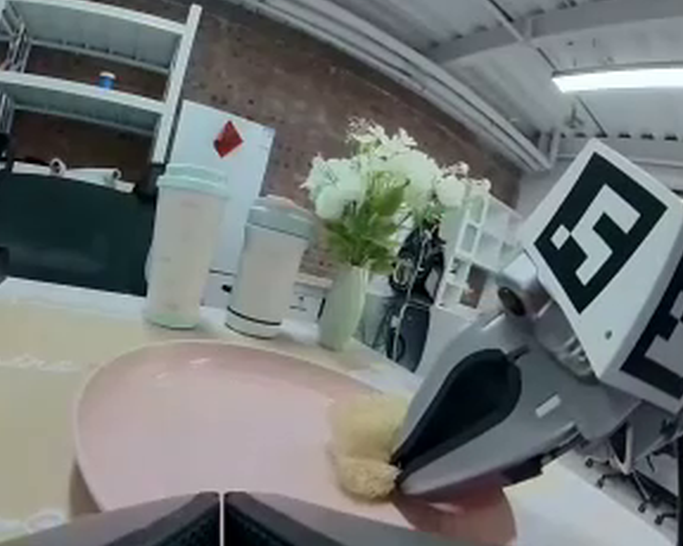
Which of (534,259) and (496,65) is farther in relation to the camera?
(496,65)

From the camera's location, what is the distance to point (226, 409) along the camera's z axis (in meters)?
0.23

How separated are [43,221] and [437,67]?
2951mm

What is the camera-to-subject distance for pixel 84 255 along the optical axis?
1.00 meters

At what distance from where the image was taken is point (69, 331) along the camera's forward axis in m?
0.27

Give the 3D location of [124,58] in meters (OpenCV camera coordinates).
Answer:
(-1.217, -1.389, 1.793)

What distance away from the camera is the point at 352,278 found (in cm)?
52.6

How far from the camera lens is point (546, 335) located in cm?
17.5

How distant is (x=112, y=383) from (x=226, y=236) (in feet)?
5.84

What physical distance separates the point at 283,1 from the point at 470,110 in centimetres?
187.8

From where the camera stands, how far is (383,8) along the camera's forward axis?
262.3 cm

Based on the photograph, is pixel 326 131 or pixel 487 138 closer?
pixel 326 131

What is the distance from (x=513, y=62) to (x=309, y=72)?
1.73m

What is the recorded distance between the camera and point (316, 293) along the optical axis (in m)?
2.32

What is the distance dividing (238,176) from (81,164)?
1010 millimetres

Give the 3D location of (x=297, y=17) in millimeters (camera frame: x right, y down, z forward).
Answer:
(-194, -1778, 2294)

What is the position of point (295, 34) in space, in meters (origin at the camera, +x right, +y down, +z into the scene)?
(-0.242, -1.799, 2.514)

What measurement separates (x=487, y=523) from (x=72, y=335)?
0.36 meters

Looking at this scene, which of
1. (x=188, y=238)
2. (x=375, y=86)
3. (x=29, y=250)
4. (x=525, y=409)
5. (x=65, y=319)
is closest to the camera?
(x=525, y=409)

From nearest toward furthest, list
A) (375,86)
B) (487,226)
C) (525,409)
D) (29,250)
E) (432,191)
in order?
(525,409) < (432,191) < (29,250) < (375,86) < (487,226)

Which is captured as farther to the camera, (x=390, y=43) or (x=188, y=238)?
(x=390, y=43)

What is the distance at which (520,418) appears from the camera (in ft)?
0.55

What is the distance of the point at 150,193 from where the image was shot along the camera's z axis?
1.34 m
